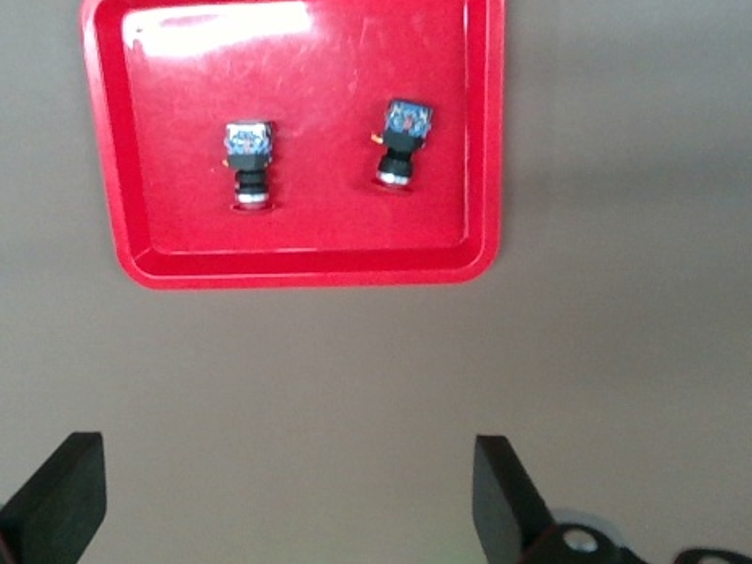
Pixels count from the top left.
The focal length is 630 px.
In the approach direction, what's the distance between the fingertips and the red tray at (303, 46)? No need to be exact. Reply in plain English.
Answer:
The gripper's remaining advance to be level with the red tray at (303, 46) is 0.37 m.
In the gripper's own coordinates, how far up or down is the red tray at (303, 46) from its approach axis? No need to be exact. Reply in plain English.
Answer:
The TCP, moving up or down in the gripper frame to center on the red tray at (303, 46), needs to go 0.19 m up.
